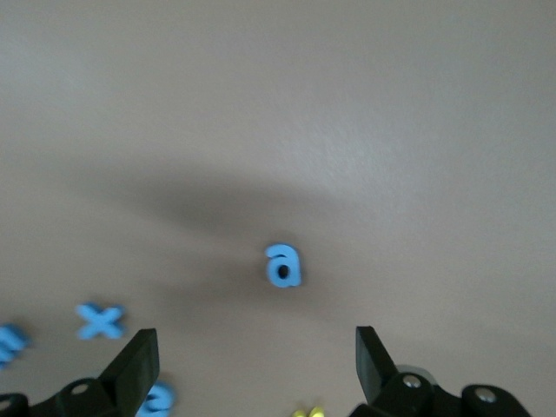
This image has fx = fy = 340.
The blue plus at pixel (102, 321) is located 0.17 m from the end effector's fingertips.
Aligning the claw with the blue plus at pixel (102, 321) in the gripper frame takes 0.13 m to the left and 0.04 m down.
